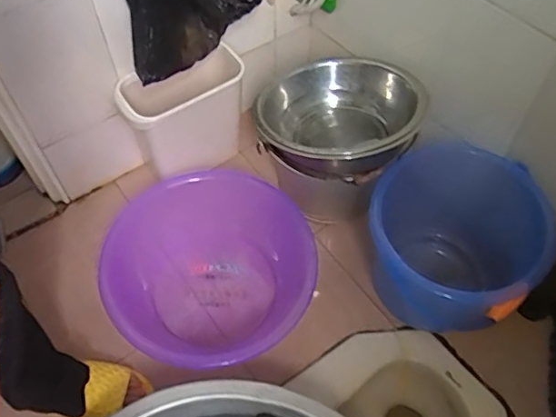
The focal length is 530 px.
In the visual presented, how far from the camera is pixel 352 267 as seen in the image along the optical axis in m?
1.186

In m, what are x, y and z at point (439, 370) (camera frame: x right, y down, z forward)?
(0.322, 0.323, 1.049)

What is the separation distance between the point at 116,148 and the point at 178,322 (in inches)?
16.54

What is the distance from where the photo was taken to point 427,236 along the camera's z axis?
1.207m

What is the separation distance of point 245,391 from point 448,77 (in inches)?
29.70

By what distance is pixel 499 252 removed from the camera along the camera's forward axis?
1100 millimetres

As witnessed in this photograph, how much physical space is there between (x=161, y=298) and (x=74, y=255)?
225 mm

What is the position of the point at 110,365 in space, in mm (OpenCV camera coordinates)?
(-321, 301, 1008)

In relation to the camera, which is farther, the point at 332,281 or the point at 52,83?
the point at 332,281

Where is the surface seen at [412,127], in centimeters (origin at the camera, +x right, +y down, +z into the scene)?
(24.5, -14.8, 96.3)

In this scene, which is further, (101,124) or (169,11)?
(101,124)

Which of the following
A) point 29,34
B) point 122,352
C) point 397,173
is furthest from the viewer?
point 397,173

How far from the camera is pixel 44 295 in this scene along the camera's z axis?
3.659 feet

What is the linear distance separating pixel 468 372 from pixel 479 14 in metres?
0.679

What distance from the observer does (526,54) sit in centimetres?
92.1

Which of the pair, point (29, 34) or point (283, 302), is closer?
point (29, 34)

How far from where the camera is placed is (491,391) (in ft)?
3.362

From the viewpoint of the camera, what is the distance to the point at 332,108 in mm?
1135

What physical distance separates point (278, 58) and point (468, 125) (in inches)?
19.66

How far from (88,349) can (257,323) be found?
34.5 cm

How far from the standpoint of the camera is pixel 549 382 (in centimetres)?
101.9

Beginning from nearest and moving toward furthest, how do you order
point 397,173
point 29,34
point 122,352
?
point 29,34 → point 122,352 → point 397,173

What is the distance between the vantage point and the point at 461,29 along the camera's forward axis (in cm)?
100.1
